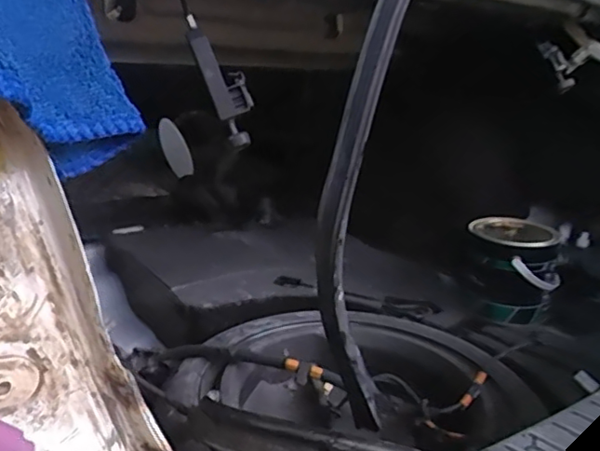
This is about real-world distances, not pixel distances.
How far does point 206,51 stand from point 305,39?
2.395ft

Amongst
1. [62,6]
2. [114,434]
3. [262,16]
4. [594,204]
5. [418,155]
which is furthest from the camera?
[418,155]

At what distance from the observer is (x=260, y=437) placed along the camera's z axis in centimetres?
35.0

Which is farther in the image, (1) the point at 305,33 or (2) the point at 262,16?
(1) the point at 305,33

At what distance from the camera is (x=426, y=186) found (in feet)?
5.27

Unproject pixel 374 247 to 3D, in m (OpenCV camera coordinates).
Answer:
(0.179, 0.053, 1.380)

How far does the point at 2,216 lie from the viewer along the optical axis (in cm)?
17.7

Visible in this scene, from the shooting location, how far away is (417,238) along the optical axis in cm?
121.4

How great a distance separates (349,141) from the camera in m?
0.51

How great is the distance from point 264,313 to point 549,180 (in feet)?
2.23

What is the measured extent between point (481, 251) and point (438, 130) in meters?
0.50

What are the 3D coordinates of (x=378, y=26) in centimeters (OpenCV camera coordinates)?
(7.3, -18.5, 53.5)

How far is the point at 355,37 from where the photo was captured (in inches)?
47.54

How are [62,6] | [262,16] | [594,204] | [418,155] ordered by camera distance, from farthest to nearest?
[418,155], [594,204], [262,16], [62,6]

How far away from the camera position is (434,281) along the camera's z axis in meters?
1.27

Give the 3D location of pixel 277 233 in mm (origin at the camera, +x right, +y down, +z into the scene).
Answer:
(-55, 19, 1404)

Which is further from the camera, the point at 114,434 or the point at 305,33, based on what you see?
the point at 305,33

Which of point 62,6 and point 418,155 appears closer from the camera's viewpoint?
point 62,6

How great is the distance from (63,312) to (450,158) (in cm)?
139.9

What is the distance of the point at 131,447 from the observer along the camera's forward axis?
20.7 centimetres

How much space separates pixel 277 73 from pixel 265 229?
507 millimetres

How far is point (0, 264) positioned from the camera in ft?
0.59

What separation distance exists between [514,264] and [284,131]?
3.100 feet
